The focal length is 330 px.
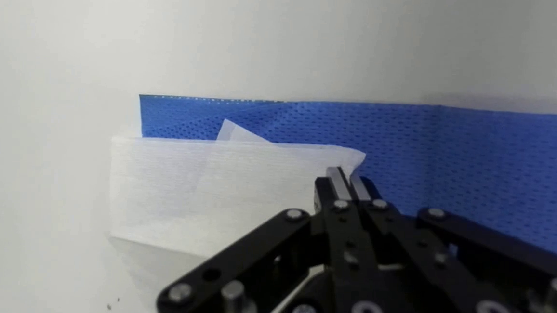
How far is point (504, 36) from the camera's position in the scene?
5.69 inches

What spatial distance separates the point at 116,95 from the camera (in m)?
0.241

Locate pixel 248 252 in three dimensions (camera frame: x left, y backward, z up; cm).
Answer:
(0.9, -10.1, -2.9)

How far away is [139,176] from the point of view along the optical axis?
248 millimetres

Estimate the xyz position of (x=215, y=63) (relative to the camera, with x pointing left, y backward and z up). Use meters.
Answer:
(0.039, -0.203, 0.058)

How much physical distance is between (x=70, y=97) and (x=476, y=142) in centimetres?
28.2

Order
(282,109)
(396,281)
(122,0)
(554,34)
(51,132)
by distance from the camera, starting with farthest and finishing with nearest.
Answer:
(51,132), (122,0), (282,109), (554,34), (396,281)

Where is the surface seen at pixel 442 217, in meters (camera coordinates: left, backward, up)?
(-0.058, -0.117, -0.021)

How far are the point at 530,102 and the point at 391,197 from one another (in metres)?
0.075

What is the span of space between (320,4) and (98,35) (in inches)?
6.48

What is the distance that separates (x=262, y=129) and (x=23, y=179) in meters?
0.264

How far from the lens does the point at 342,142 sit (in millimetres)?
177

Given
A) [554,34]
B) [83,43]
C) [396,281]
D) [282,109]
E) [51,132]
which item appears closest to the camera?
[396,281]

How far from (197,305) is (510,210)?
14.6 centimetres

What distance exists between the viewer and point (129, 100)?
238mm

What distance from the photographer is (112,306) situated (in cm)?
30.3

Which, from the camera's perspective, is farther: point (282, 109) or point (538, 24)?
point (282, 109)

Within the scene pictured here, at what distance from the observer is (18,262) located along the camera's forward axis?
35.2cm

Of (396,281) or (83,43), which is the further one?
(83,43)

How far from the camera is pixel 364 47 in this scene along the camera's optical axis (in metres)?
0.168

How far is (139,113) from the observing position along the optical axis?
0.236 metres

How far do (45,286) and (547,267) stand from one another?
1.358ft

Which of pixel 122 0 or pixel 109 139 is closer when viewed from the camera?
pixel 122 0
